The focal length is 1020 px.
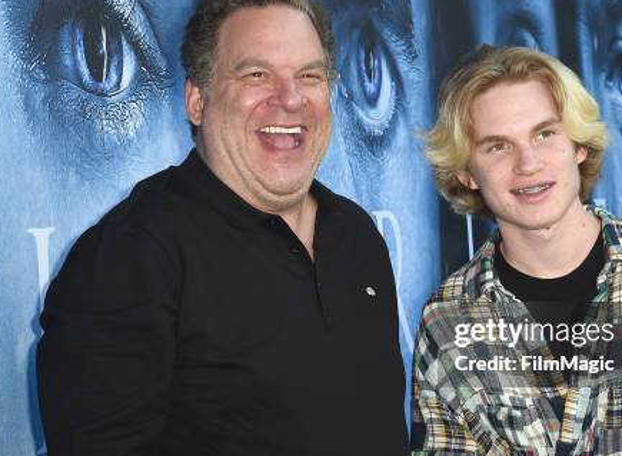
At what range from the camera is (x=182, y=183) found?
64.7 inches

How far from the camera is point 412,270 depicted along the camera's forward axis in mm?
2634

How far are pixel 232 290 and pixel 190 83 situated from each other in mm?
405

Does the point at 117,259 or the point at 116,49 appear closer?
the point at 117,259

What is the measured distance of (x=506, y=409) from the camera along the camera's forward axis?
1.53 meters

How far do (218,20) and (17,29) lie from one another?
471 mm

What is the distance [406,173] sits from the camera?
2.65 m

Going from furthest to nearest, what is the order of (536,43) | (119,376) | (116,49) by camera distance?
(536,43) → (116,49) → (119,376)

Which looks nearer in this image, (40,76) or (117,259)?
(117,259)

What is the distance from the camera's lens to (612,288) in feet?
5.11

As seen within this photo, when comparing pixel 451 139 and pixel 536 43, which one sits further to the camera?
pixel 536 43

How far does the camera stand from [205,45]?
5.67 ft

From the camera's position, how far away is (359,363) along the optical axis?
1.65 metres

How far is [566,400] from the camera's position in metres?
1.52

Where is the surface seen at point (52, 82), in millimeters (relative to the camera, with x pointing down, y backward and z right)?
(-283, -2007, -502)

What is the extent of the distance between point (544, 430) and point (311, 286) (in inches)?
16.8

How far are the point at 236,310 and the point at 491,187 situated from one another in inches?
18.5

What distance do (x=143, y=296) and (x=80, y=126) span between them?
70 centimetres

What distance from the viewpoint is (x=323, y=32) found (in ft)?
5.79

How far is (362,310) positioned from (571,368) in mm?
357

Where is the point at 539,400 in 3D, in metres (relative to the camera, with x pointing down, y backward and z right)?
(0.26, -1.53, 0.35)

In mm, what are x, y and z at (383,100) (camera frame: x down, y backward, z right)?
(-326, -2609, 187)

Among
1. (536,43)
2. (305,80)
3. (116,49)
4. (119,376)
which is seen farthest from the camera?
(536,43)
